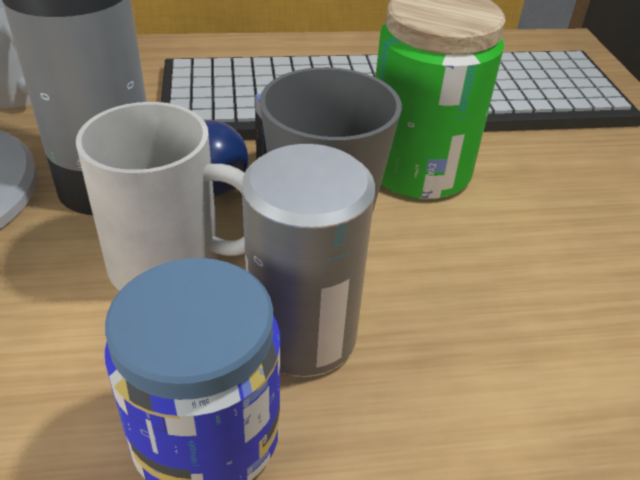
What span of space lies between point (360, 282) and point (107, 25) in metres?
0.220

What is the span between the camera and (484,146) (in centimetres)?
57.2

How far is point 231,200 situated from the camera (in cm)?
50.1

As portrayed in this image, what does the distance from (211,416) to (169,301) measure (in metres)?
0.054

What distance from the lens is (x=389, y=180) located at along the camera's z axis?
0.505m

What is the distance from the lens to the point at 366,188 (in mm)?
318

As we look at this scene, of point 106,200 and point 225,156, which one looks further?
point 225,156

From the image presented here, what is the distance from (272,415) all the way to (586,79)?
49.0cm

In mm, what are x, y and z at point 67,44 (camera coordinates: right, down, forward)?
(-151, -117, 393)

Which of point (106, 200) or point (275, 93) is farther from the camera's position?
point (275, 93)

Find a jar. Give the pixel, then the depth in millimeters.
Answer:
[195,370], 264 millimeters

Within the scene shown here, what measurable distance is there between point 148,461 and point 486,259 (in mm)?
268

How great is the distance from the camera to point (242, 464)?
312 mm

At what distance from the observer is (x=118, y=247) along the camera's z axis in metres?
0.395

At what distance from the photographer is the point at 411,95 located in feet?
1.481

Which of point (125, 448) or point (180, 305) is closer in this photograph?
point (180, 305)

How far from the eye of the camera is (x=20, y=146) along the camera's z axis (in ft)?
1.675

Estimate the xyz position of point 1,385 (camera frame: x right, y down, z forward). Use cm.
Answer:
(-17.9, 8.2, 36.9)

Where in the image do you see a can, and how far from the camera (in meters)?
[309,249], 0.311 meters
